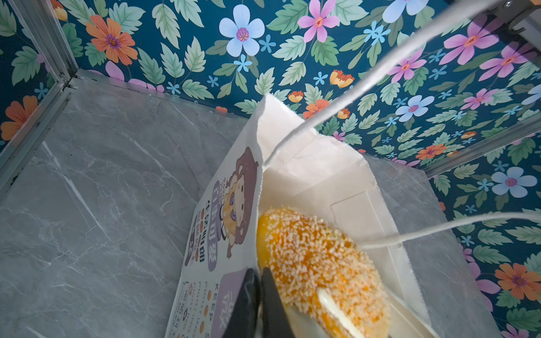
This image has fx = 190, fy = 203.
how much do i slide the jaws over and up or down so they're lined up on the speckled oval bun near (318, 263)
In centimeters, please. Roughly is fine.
Right: 3 centimeters; up: 0 centimeters
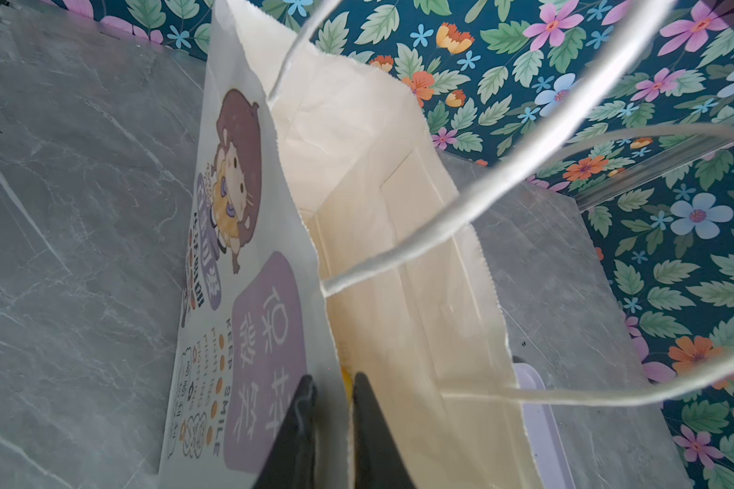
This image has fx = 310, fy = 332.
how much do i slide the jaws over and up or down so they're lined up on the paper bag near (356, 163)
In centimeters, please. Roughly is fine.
Right: 2 centimeters; up: 1 centimeter
